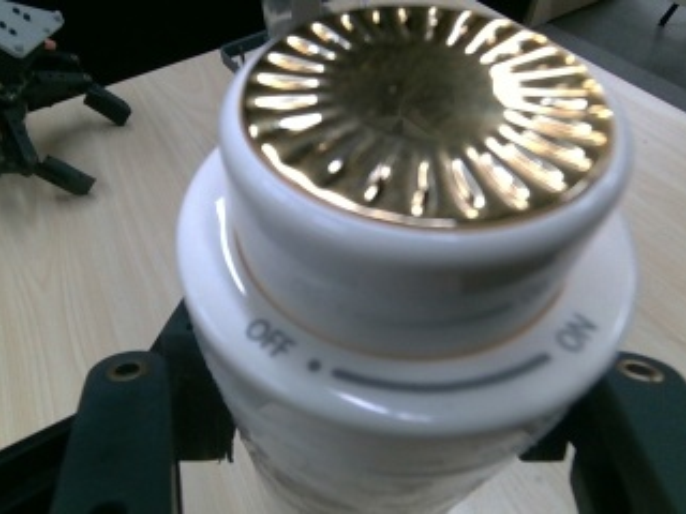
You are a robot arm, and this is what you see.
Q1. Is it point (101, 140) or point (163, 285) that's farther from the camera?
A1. Point (101, 140)

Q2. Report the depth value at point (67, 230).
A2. 0.353 meters

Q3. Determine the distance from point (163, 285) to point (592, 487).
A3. 0.295 meters

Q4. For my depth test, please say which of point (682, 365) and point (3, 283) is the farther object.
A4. Point (3, 283)

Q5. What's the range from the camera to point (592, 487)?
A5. 0.071 meters

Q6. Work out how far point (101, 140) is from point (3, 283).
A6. 0.166 meters

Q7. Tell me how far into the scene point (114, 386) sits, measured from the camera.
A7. 0.066 meters

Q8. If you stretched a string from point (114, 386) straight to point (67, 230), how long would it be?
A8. 0.344 meters

